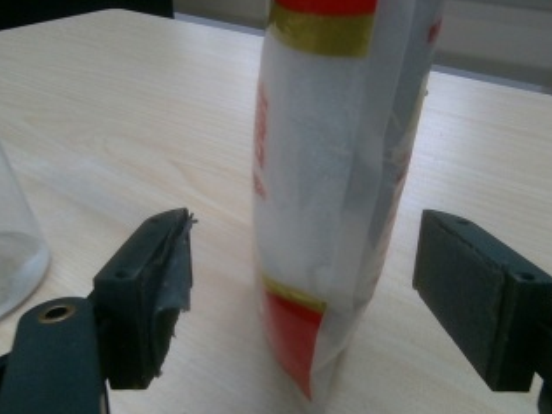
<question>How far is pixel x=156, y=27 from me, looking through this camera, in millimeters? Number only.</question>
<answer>591</answer>
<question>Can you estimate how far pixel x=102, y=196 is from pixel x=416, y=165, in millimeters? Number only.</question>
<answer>231</answer>
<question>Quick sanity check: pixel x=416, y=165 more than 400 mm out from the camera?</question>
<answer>No.</answer>
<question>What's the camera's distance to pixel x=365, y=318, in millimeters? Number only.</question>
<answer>182</answer>
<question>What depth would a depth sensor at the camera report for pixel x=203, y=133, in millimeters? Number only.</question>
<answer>327</answer>
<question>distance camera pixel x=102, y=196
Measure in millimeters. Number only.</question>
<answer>255</answer>
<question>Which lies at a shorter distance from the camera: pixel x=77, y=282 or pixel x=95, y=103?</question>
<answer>pixel x=77, y=282</answer>
